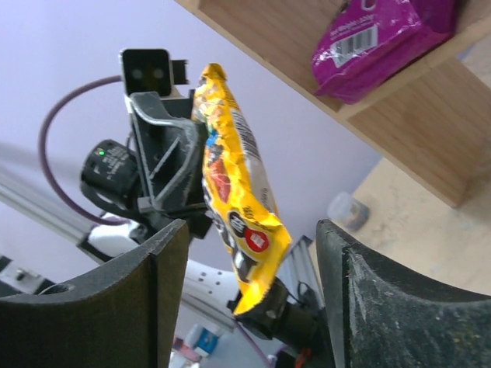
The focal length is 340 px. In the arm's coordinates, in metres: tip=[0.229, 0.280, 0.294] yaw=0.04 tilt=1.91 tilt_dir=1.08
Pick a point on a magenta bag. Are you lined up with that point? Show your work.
Magenta bag: at (383, 31)
Where the gripper would land if it went straight down: (252, 226)
Offset right in the picture ~ 0.149 m
Offset up in the picture ~ 0.159 m
Picture right, in the arm's axes = (cos(yaw), sin(yaw)) = (cos(0.04), sin(0.04)) = (0.999, 0.040)
Picture up, in the arm's axes = (-sin(yaw), cos(yaw)) = (-0.040, 0.999)
Move = offset right * picture right + offset up * picture up = 0.149 * (0.999, 0.040) + 0.159 * (-0.040, 0.999) = (0.142, 0.165) m
New position = tip + move = (0.229, 0.280) + (0.142, 0.165) = (0.371, 0.445) m
Length of the move = sqrt(0.142**2 + 0.165**2) = 0.218 m
Lined up (within 0.02 m)? 0.218 >= 0.02, so no
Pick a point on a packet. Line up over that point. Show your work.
Packet: at (238, 197)
Where the gripper would land if it went straight down: (252, 226)
Offset right in the picture ~ 0.010 m, after correcting for the viewing angle (in raw pixels, the point is left of the landing spot)
Offset up in the picture ~ -0.004 m
Picture right, in the arm's axes = (cos(yaw), sin(yaw)) = (cos(0.04), sin(0.04)) = (0.999, 0.040)
Picture up, in the arm's axes = (-sin(yaw), cos(yaw)) = (-0.040, 0.999)
Move = offset right * picture right + offset up * picture up = 0.010 * (0.999, 0.040) + (-0.004) * (-0.040, 0.999) = (0.010, -0.004) m
New position = tip + move = (0.229, 0.280) + (0.010, -0.004) = (0.239, 0.276) m
Length of the move = sqrt(0.010**2 + (-0.004)**2) = 0.011 m
Lined up already (within 0.02 m)? 0.011 < 0.02, so yes
